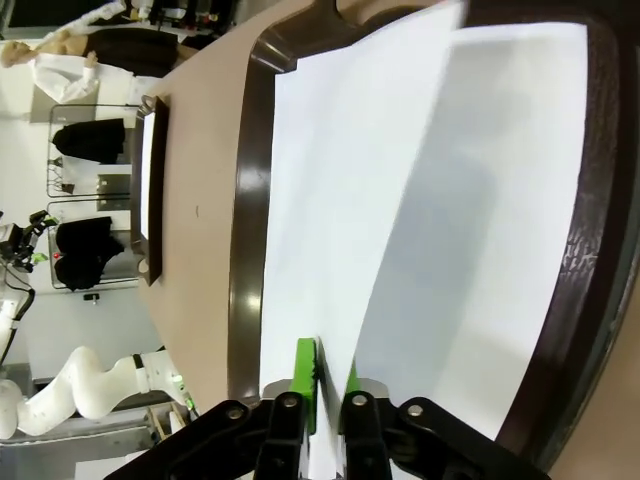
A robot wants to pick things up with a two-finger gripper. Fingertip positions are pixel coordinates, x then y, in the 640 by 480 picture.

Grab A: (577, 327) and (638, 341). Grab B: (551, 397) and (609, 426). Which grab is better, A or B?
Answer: B

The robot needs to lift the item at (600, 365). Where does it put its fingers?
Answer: [[561, 384], [616, 403]]

